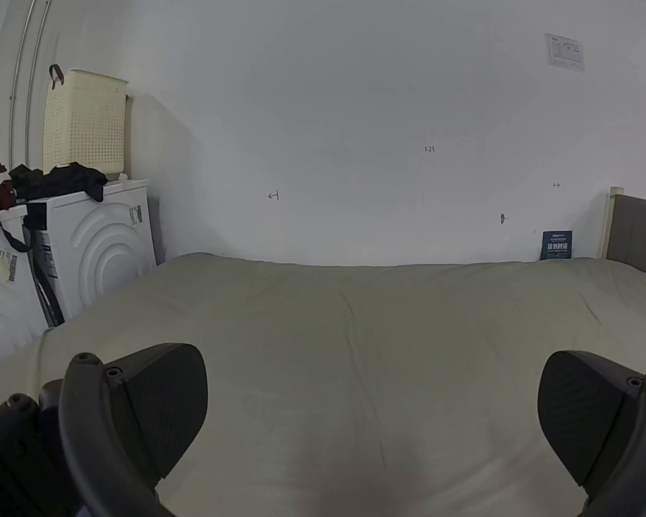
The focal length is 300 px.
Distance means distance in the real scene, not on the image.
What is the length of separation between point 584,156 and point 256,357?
1.507 metres

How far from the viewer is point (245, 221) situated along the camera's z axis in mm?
1287

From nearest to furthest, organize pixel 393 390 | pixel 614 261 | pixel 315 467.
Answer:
pixel 315 467 → pixel 393 390 → pixel 614 261

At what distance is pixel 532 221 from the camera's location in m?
1.072

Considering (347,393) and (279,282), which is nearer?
(347,393)

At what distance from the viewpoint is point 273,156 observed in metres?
1.179

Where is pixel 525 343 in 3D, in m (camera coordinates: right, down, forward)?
(0.459, 0.219, 0.575)

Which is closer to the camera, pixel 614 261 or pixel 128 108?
pixel 614 261

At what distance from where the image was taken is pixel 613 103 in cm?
80.0

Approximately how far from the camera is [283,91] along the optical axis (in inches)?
42.77

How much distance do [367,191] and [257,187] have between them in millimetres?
466

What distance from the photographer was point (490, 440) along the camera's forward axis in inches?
14.52

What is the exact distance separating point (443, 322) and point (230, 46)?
135.7cm

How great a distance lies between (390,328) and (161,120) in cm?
135.0

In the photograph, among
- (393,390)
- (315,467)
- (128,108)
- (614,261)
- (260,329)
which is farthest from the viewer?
(128,108)

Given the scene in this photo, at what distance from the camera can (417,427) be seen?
427 mm

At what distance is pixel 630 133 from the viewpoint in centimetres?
82.2

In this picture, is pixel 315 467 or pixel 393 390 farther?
pixel 393 390

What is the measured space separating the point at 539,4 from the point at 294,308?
162.8cm

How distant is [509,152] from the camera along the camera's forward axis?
1.002 meters

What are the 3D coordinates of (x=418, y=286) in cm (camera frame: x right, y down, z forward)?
(30.9, 9.8, 94.0)

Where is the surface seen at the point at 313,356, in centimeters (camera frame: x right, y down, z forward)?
(-2.6, 21.3, 63.6)

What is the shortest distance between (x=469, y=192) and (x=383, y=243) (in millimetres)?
417
